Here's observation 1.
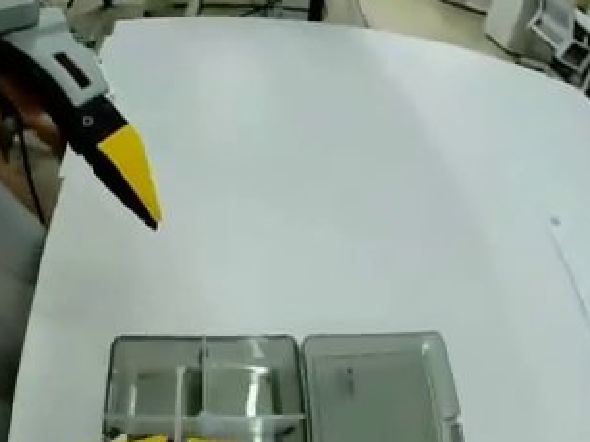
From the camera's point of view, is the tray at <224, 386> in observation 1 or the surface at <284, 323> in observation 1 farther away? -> the surface at <284, 323> in observation 1
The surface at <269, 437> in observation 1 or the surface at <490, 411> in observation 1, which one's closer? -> the surface at <269, 437> in observation 1
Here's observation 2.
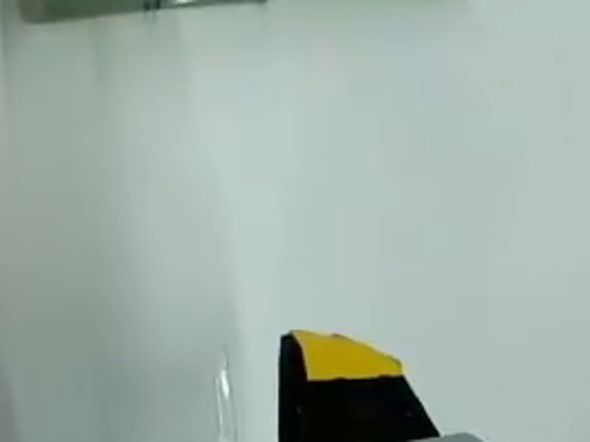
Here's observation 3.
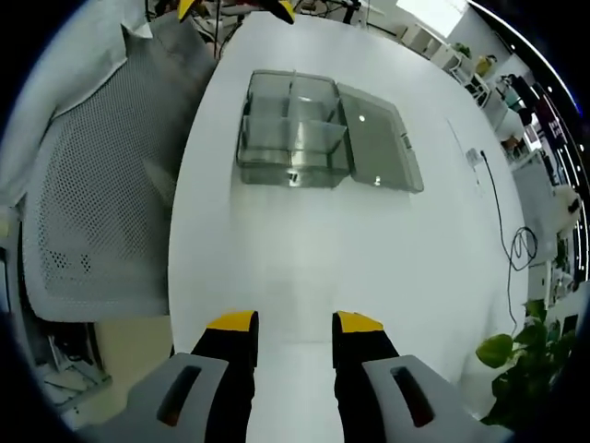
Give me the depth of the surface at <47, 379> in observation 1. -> 234 mm
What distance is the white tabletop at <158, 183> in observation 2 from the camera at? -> 174 mm
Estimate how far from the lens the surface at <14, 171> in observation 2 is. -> 157 mm
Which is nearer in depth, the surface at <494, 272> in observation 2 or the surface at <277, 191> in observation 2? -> the surface at <277, 191> in observation 2
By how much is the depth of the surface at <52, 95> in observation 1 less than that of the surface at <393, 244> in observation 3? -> 58 mm
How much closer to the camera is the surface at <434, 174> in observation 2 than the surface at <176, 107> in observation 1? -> 256 mm
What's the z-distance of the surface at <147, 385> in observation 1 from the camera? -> 250 mm
